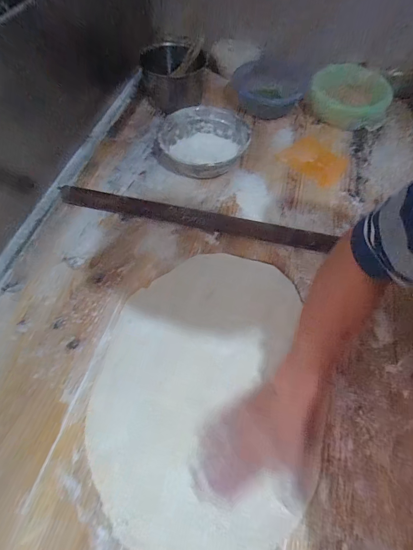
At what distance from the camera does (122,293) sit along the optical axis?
0.47 metres

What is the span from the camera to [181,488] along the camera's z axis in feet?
1.09

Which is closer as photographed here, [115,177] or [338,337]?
[338,337]

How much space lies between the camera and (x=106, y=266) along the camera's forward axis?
0.50 m

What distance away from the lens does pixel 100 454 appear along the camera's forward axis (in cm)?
34.9

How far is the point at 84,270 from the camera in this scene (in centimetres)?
49.1

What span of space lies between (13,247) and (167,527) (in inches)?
20.11

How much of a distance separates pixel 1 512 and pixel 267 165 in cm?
74.5

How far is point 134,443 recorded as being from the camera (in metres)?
0.35

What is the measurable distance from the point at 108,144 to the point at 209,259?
0.41 m

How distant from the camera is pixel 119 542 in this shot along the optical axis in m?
0.32

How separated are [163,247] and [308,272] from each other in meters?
0.27

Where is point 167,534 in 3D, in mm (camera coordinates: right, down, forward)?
(-46, 304, 318)

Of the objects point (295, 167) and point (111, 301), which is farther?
point (295, 167)

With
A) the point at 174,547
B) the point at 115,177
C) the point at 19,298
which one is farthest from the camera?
the point at 115,177

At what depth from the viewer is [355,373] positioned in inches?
16.50

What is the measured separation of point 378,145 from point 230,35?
0.51 meters

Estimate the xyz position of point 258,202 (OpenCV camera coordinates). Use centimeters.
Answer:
(11.2, -15.6, 58.3)

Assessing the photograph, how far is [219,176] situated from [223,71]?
0.41 metres

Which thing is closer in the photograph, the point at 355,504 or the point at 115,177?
the point at 355,504

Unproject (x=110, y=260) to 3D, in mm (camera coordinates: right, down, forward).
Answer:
(-177, -27, 502)

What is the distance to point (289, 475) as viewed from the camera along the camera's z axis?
0.33m

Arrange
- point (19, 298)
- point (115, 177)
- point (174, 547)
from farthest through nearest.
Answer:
point (115, 177)
point (19, 298)
point (174, 547)
